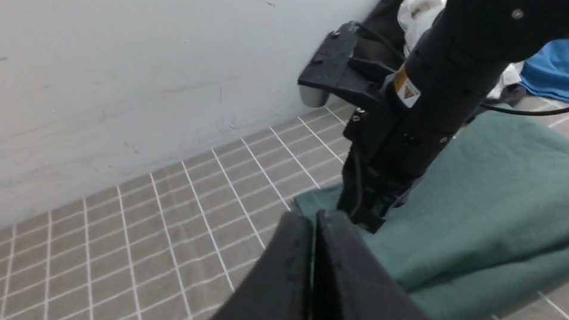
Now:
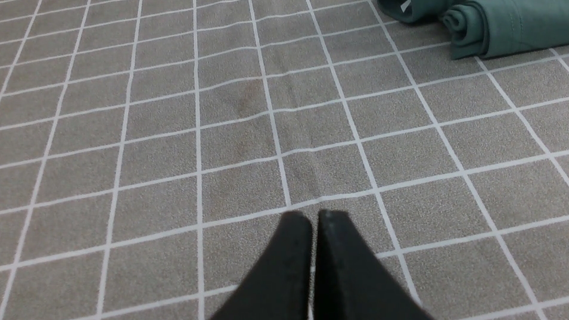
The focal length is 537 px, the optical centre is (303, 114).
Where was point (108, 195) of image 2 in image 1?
out of view
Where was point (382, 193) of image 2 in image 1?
out of view
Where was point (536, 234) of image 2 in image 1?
out of view
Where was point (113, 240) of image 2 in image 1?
out of view
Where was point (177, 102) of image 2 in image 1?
out of view
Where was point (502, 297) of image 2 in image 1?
out of view
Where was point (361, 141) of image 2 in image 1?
out of view
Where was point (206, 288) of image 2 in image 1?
out of view
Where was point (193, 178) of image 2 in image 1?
out of view
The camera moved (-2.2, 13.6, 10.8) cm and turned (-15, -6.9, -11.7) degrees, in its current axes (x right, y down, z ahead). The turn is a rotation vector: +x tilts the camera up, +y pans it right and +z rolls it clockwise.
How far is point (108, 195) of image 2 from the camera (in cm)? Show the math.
Match in image 1: out of view, so can't triangulate
Depth by eye ≈ 30.8 cm
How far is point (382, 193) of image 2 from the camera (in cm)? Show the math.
Match in image 1: out of view, so can't triangulate
Depth by eye ≈ 28.5 cm
